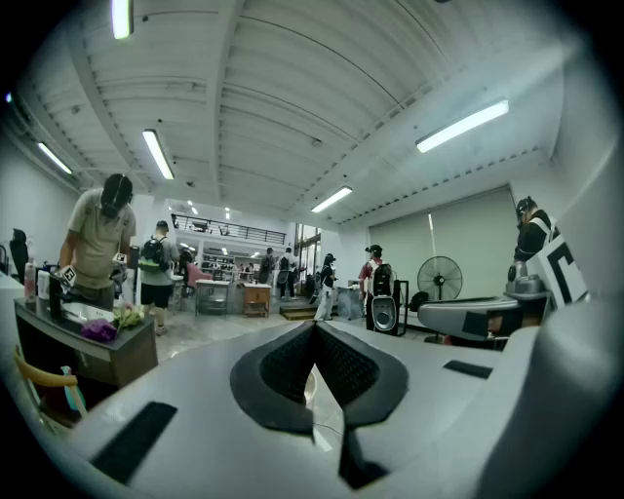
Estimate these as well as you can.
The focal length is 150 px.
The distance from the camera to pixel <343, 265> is 4.62 meters.
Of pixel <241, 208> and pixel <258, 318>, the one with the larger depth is pixel <241, 208>.
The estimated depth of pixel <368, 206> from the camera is 3.58 meters.
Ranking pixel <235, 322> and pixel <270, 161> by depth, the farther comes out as pixel <235, 322>.
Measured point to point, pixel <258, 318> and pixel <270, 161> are 3.19 meters apart.
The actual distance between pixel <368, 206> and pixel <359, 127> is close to 2.32 meters.
